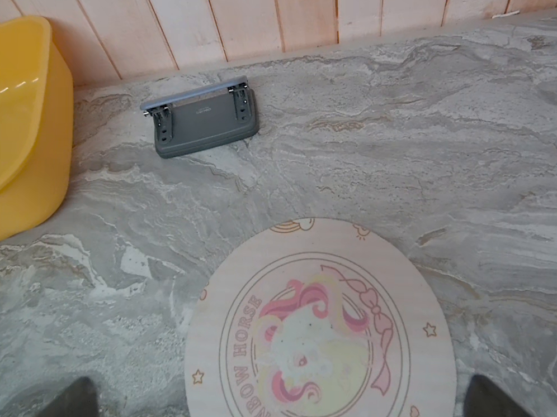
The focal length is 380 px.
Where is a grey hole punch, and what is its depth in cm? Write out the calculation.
Position in the image: (204, 126)
Opposite edges: (154, 131), (256, 104)
Apparent size = sqrt((256 - 154)**2 + (131 - 104)**2) = 106 px
True size ~ 10.4 cm
Distance from the camera = focal length * true size / apparent size = 380 * 10.4 / 106 = 37.3 cm
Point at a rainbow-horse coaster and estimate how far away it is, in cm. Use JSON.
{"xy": [321, 365], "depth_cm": 25.1}
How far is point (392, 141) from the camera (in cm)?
33.9
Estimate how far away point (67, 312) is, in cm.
30.4
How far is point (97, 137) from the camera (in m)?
0.411
